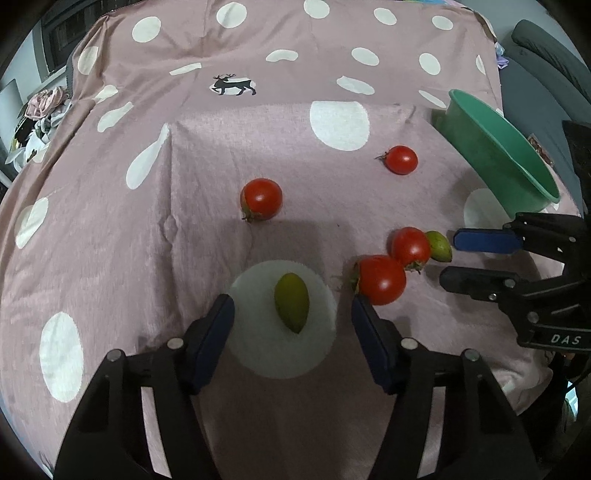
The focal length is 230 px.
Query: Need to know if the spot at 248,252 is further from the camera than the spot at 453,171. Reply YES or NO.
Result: NO
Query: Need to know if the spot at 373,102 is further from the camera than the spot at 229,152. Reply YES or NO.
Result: YES
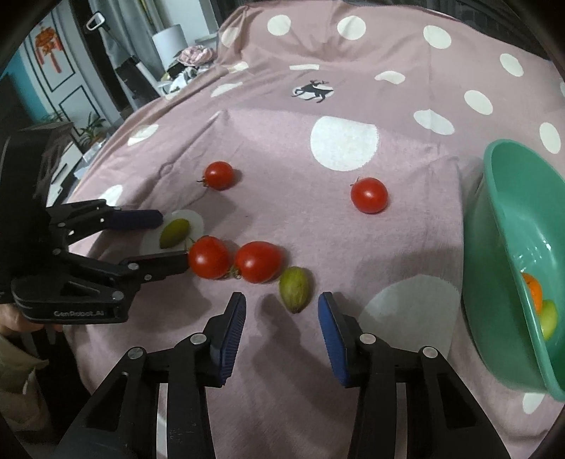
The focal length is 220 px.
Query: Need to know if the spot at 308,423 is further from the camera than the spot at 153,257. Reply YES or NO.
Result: NO
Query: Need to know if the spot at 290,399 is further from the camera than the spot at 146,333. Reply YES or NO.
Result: NO
